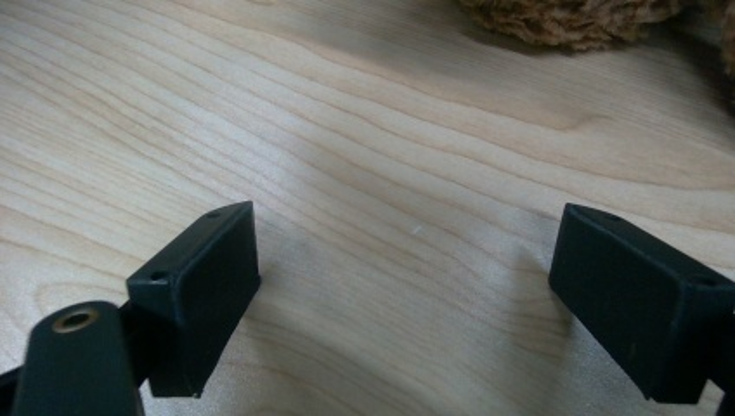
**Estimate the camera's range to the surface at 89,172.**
approximately 121 mm

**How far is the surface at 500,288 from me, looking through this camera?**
approximately 101 mm

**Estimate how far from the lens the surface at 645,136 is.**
approximately 123 mm

